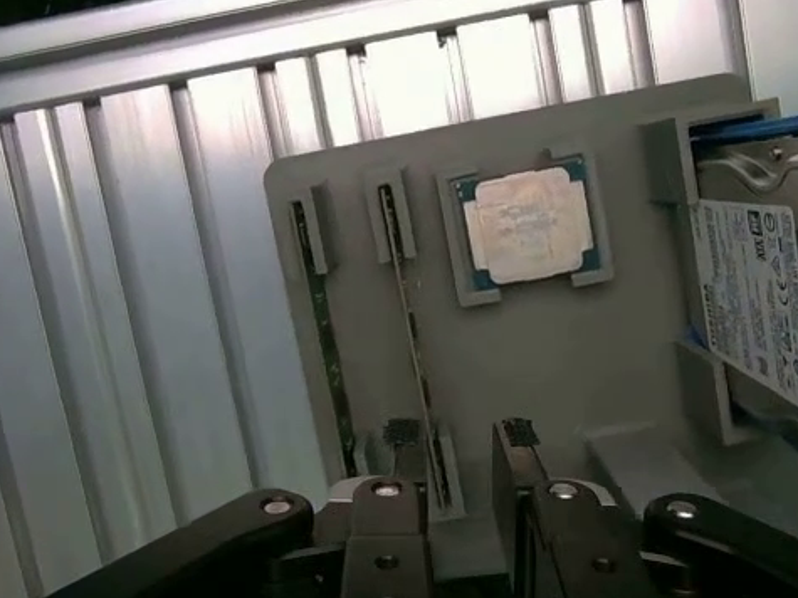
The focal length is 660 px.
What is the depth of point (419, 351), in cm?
28.2
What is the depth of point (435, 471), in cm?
27.1
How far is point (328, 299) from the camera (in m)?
0.282
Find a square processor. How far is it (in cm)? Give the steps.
Position in the image: (528, 219)
Opposite edges: (467, 234), (588, 213)
Apparent size = sqrt((588 - 467)**2 + (234 - 213)**2) = 123 px
Physical size ~ 4.9 cm
Distance = focal length * physical size / apparent size = 660 * 4.9 / 123 = 26.3 cm
